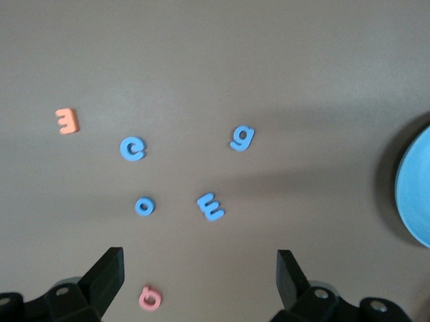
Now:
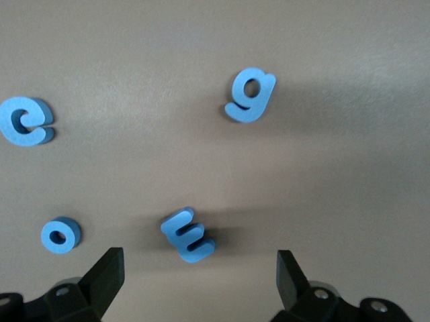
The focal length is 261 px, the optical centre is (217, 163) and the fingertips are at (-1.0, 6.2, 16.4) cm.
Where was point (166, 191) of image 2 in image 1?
[200, 183]
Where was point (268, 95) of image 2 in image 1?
[250, 138]
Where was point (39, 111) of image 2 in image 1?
[140, 143]
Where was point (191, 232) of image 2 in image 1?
[212, 204]
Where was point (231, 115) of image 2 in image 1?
[233, 147]
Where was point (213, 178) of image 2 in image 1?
[224, 177]
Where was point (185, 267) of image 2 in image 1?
[208, 223]
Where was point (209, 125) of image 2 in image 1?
[222, 151]
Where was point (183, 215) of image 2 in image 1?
[208, 195]
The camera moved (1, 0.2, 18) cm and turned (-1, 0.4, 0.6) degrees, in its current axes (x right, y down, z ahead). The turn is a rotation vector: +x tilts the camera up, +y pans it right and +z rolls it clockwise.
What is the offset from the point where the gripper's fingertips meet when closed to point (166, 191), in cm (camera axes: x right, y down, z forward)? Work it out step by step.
Match in image 1: (200, 183)
Lens distortion: small
Corrected for the turn = (200, 183) rotated by (1, -0.4, -0.6) degrees = (198, 179)
Parallax in x = 198 - 166 = 32 px
Pixels from centre = 198 - 217 = -19 px
Depth = (focal length * move right - pixels from centre * move ahead) / parallax = (261 * 1 - (-19) * 18) / 32 = (261 - (-342)) / 32 = 603 / 32 = 18.8 cm
Right of the camera = (x - centre x) * depth / focal length = (166 - 217) * 18.8 / 261 = -3.7 cm
Down from the camera = (y - centre y) * depth / focal length = (191 - 163) * 18.8 / 261 = 2.0 cm
Offset = (right, down, depth) - fingertips = (-3.7, 2.0, 18.8) - (-1.0, 6.2, 16.4) = (-2.7, -4.2, 2.4) cm
Between the fingers? no
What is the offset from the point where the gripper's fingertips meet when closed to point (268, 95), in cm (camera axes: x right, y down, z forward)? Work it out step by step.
Match in image 1: (250, 138)
Lens distortion: small
Corrected for the turn = (250, 138) rotated by (1, -0.4, -0.6) degrees = (248, 133)
Parallax in y = 133 - 95 = 38 px
Pixels from centre = 133 - 163 = -30 px
Depth = (focal length * move down - pixels from centre * move ahead) / parallax = (261 * 0.2 - (-30) * 18) / 38 = (52.2 - (-540)) / 38 = 592.2 / 38 = 15.6 cm
Right of the camera = (x - centre x) * depth / focal length = (268 - 217) * 15.6 / 261 = 3.0 cm
Down from the camera = (y - centre y) * depth / focal length = (95 - 163) * 15.6 / 261 = -4.1 cm
Offset = (right, down, depth) - fingertips = (3.0, -4.1, 15.6) - (-1.0, 6.2, 16.4) = (4.0, -10.3, -0.8) cm
Between the fingers? no
